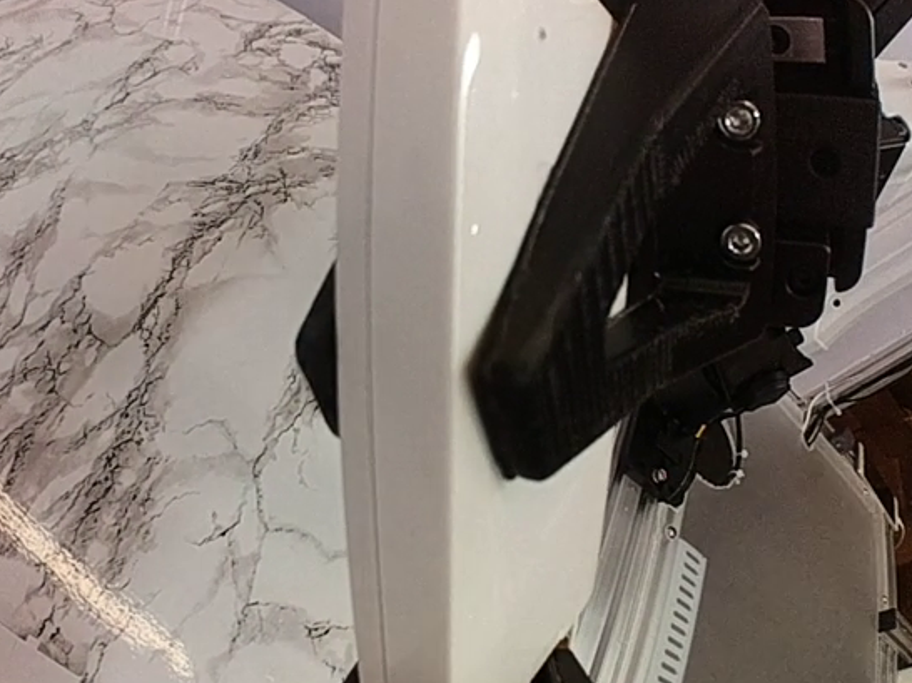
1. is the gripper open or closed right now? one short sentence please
it looks closed around the big white object, with a black finger on each side.
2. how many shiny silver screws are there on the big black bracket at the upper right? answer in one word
two
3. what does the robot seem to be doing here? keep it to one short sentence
it seems to be holding or moving a large white panel-like object over a marble-patterned surface.
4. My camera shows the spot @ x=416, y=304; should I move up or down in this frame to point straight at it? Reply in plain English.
Up, in its own frame.
